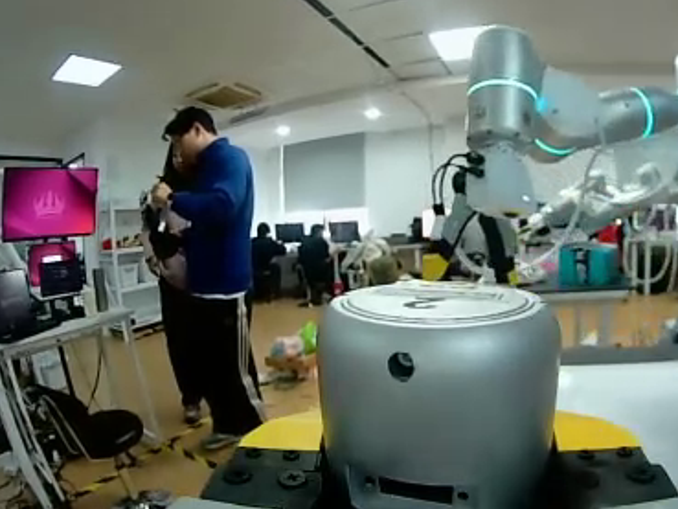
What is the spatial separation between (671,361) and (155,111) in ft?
17.036

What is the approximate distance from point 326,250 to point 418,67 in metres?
2.811

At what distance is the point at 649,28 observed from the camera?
78.81 inches

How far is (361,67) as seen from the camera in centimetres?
360.8

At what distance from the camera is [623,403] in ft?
1.483

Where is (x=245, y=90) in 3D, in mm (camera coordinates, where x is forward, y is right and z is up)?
(4022, -1137, 1777)

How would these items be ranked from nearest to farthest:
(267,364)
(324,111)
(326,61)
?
1. (267,364)
2. (326,61)
3. (324,111)

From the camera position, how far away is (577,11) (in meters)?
2.108

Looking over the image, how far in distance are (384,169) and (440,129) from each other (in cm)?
94.8

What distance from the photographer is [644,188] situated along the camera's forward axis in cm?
119.9

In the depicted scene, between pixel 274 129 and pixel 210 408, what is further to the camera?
pixel 274 129

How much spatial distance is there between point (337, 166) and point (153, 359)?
363.1cm

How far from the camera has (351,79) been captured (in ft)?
12.995

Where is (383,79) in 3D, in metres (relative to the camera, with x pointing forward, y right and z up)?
(3.943, 0.401, 1.902)

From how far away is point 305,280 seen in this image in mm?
5501

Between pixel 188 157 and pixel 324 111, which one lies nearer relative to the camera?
pixel 188 157

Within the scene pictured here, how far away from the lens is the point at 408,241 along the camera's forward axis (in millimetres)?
5059
